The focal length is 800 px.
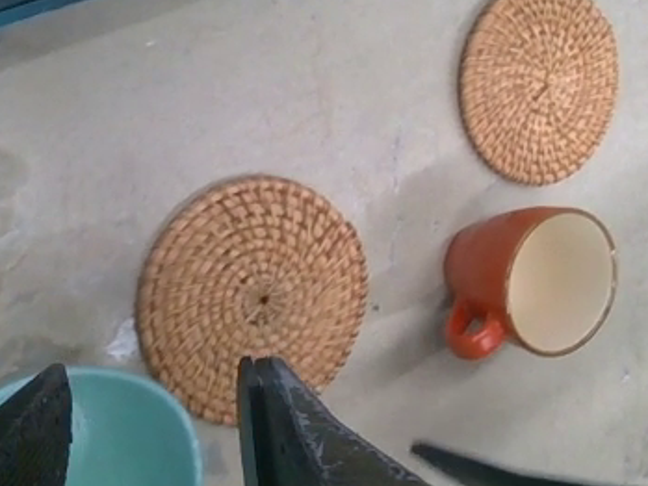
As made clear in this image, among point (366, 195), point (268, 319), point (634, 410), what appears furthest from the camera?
point (634, 410)

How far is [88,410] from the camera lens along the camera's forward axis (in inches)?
10.76

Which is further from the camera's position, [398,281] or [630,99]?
[630,99]

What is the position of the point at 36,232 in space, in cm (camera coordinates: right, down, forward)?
(-10.9, -0.4, 28.9)

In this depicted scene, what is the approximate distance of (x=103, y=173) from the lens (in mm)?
300

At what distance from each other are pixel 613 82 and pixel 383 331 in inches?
6.89

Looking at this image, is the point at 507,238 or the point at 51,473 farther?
the point at 507,238

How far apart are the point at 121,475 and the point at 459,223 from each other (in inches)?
7.86

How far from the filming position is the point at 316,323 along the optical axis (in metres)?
0.355

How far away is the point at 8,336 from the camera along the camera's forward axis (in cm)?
28.9

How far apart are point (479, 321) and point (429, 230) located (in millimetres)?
50

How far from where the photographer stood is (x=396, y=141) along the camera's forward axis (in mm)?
368

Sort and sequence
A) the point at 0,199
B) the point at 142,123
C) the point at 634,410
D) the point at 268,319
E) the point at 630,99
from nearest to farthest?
the point at 0,199, the point at 142,123, the point at 268,319, the point at 630,99, the point at 634,410

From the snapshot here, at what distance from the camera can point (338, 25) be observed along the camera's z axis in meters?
0.344

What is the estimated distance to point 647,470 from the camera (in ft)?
1.624

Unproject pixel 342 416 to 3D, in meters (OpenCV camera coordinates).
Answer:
(0.007, 0.080, 0.376)

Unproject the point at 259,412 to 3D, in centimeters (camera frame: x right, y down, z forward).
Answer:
(-1.0, 2.5, 11.9)

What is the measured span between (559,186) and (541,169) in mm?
23

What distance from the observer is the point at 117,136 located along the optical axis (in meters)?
0.300

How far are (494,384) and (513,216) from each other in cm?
10.3

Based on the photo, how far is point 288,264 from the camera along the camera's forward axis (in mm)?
342

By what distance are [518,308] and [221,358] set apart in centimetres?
12.5
